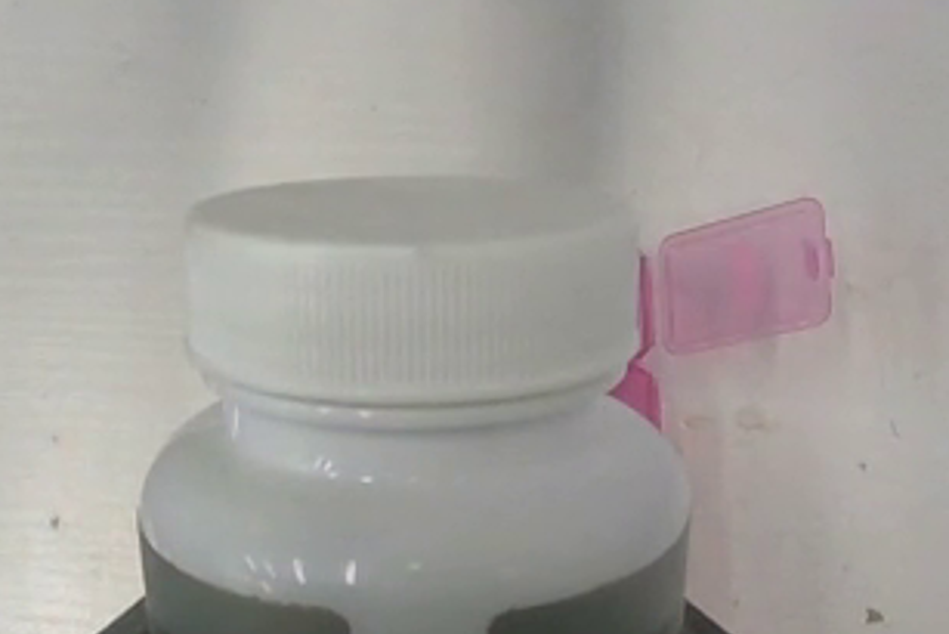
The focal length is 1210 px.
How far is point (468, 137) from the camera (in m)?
0.298
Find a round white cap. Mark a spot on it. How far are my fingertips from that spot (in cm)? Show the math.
Where the fingertips would meet: pixel (422, 609), depth ≈ 14.9 cm
Round white cap: pixel (338, 289), depth ≈ 8.9 cm
Forward = object depth − fingertip depth = 8.9 − 14.9 = -6.0 cm
Right of the fingertips ≈ -0.6 cm
Down from the fingertips ≈ -3.1 cm
Total distance = √(forward² + right² + down²) = √((-6.0)² + (-0.6)² + (-3.1)²) = 6.8 cm
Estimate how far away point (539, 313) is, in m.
0.092
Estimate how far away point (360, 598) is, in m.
0.092
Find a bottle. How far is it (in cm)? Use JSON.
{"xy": [412, 536], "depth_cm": 9.2}
